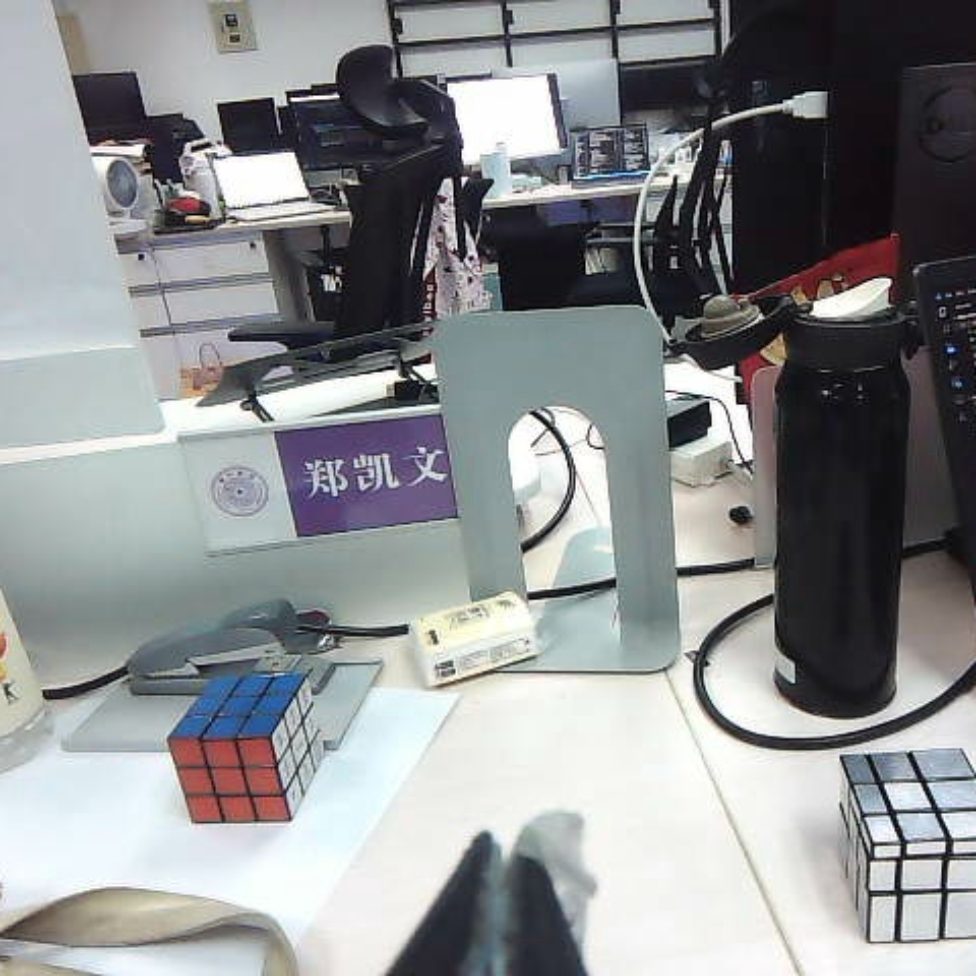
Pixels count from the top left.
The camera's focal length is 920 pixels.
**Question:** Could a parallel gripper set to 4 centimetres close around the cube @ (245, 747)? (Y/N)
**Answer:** N

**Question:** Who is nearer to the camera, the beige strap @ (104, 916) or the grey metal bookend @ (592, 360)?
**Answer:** The beige strap

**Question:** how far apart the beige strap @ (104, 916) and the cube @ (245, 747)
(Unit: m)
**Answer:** 0.096 metres

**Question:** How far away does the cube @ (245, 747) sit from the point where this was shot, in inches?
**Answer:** 19.3 inches

